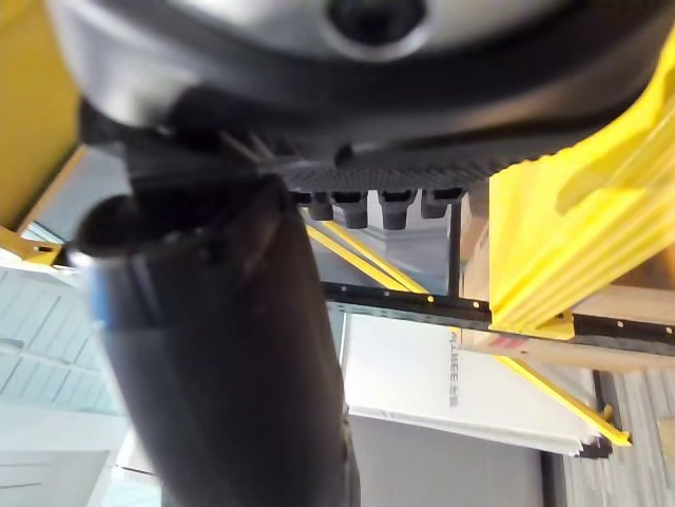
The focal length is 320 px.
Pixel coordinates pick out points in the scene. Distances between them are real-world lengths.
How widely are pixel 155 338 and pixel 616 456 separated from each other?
163.7cm

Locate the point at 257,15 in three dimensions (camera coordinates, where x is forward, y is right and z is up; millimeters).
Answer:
(45, -12, 34)

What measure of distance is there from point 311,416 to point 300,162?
1.99 inches

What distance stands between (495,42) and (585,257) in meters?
0.210

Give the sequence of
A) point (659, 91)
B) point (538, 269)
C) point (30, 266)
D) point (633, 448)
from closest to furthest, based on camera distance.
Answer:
point (659, 91) < point (538, 269) < point (30, 266) < point (633, 448)

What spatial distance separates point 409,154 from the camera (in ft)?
0.217

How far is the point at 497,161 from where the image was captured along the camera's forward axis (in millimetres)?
67

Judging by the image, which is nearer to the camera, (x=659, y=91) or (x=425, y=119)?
(x=425, y=119)

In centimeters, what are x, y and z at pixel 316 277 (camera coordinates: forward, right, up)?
(6.7, -0.6, -0.4)

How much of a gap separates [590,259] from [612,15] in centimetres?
20.3

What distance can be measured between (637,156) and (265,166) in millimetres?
198

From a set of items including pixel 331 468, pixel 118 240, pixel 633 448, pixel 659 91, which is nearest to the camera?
pixel 118 240

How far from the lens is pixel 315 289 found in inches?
2.57

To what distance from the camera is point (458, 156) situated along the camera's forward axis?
2.58 inches

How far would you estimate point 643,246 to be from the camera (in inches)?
7.18

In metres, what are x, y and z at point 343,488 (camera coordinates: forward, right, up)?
(0.077, 0.000, -0.056)

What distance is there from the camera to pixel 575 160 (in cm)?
22.3

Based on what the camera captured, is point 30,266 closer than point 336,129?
No

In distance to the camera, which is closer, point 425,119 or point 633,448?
point 425,119

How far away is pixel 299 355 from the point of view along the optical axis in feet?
0.192

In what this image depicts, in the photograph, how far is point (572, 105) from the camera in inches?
2.11

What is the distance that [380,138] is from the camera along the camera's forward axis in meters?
0.062

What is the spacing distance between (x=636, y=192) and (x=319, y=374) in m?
0.191
